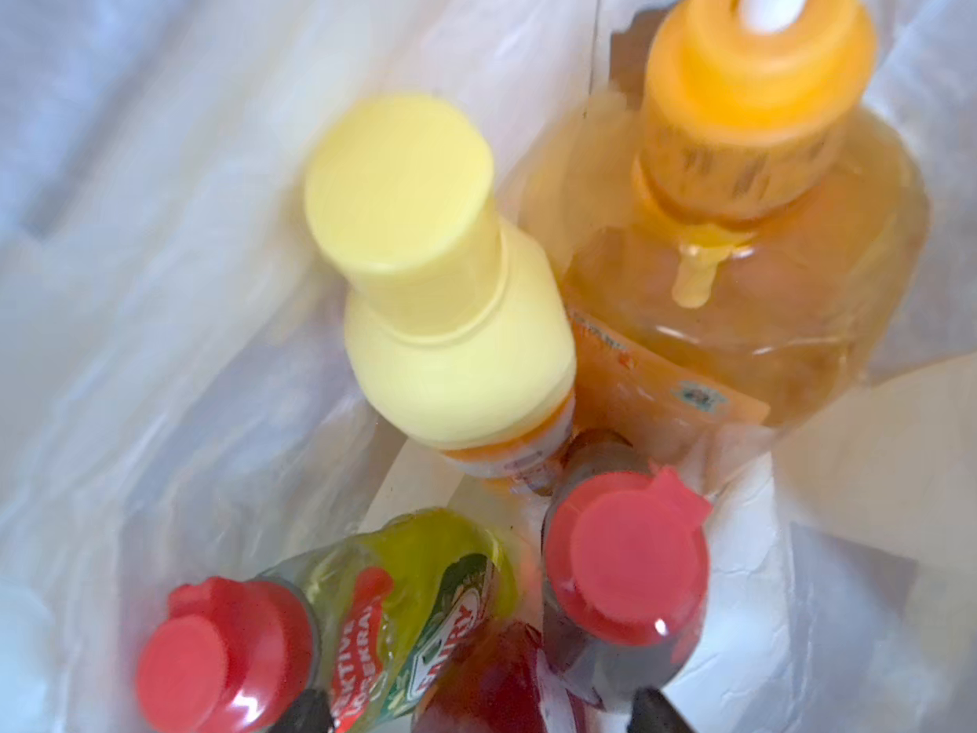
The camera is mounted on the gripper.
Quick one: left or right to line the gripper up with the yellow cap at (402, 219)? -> left
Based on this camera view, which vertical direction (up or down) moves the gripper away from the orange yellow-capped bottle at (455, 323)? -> down
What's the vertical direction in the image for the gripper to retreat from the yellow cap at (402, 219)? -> down
